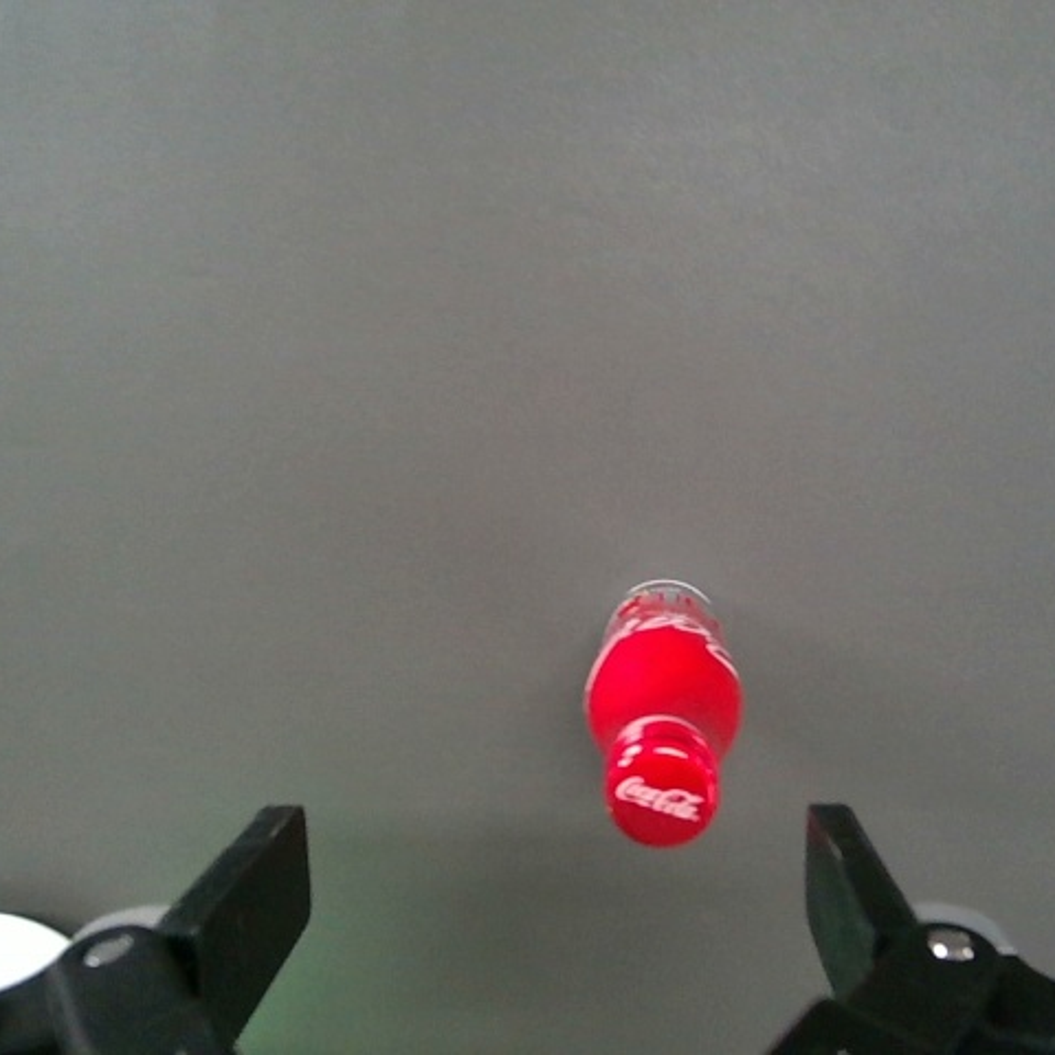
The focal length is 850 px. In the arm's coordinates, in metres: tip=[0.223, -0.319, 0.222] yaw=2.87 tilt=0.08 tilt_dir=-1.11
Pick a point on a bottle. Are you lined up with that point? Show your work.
Bottle: at (662, 686)
Spot straight below the gripper: (595, 663)
Gap right in the image ≈ 0.022 m
Gap up in the image ≈ -0.001 m
Image right, in the arm's axes = (cos(yaw), sin(yaw)) = (cos(2.87), sin(2.87)) = (-0.963, 0.268)
Image up, in the arm's axes = (-sin(yaw), cos(yaw)) = (-0.268, -0.963)
Move = gap right × image right + gap up × image up = 0.022 × (-0.963, 0.268) + (-0.001) × (-0.268, -0.963) = (-0.021, 0.007) m
Goal = tip + move = (0.223, -0.319) + (-0.021, 0.007) = (0.202, -0.312) m
Length of the move = √((-0.021)² + 0.007²) = 0.022 m
Lined up (within 0.02 m)? 0.022 ≥ 0.02, so no
